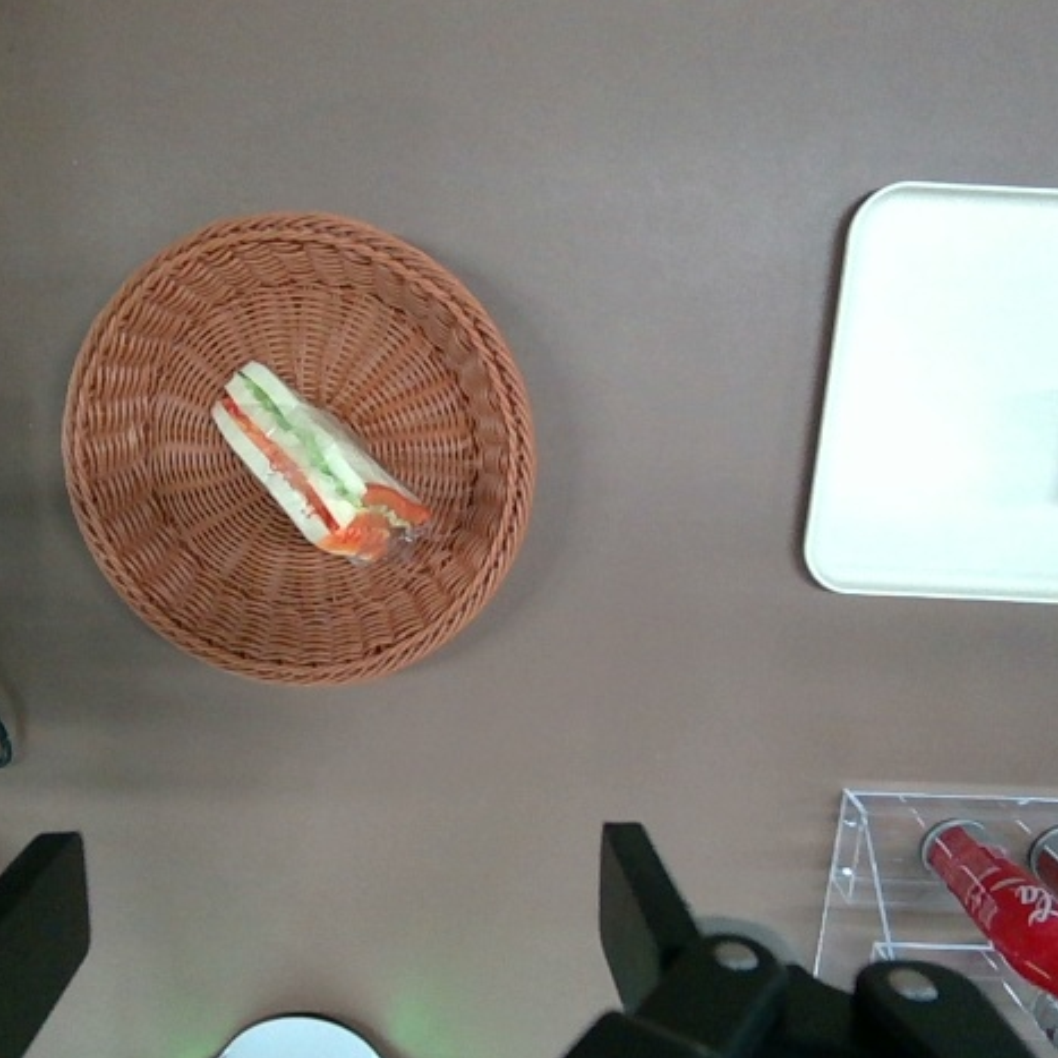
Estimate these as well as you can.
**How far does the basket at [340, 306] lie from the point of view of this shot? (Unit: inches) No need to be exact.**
22 in

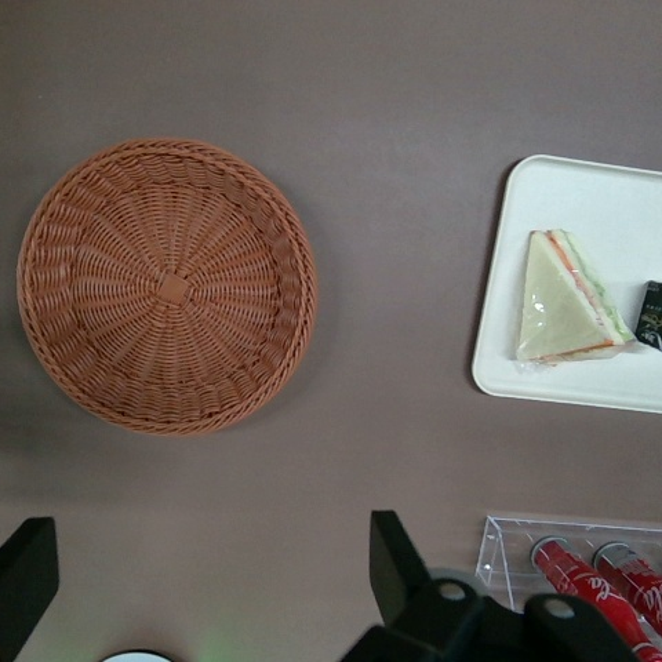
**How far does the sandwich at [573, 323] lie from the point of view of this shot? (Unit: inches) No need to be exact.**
24 in

